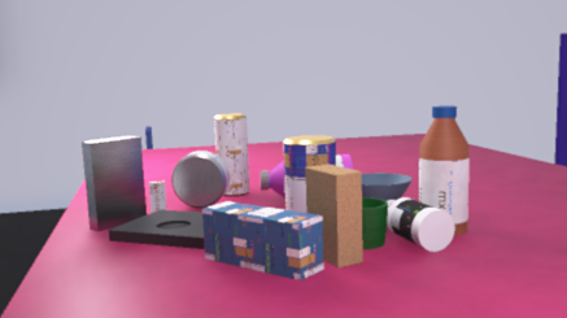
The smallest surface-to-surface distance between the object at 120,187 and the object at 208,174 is 62mm.
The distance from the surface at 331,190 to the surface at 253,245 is 100mm.
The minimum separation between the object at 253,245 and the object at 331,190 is 15mm.
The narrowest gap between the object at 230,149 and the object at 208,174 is 46mm.
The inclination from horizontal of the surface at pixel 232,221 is 89 degrees.
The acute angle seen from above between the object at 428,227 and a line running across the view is 71 degrees.
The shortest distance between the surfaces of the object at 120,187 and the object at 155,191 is 12mm.
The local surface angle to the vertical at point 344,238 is 0 degrees.
